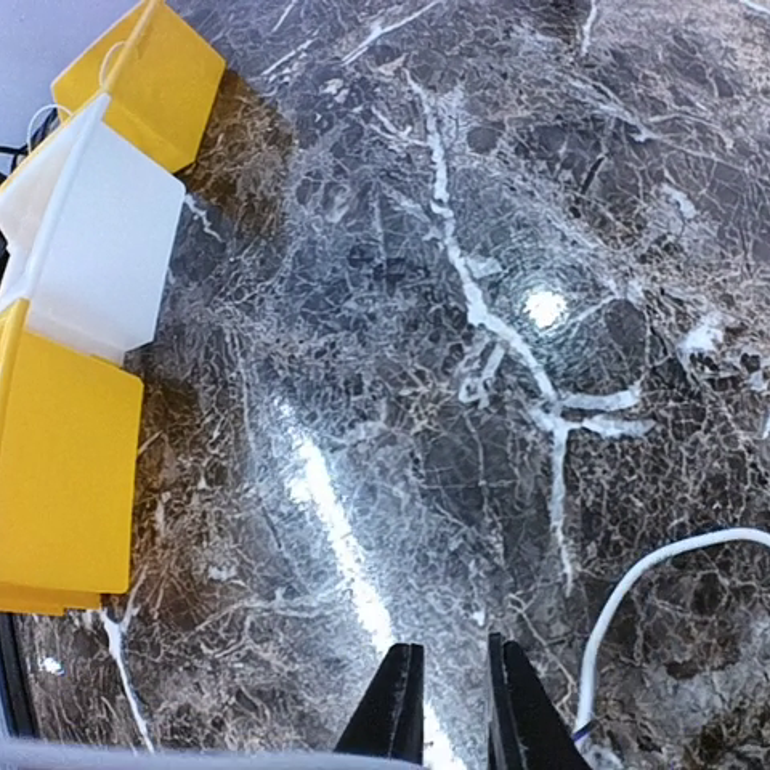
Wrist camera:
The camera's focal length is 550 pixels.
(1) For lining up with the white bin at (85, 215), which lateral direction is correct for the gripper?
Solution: left
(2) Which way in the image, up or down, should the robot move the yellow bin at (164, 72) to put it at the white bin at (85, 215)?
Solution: down
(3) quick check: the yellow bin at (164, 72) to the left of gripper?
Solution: yes
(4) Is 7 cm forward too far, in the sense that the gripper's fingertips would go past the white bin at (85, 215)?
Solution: no
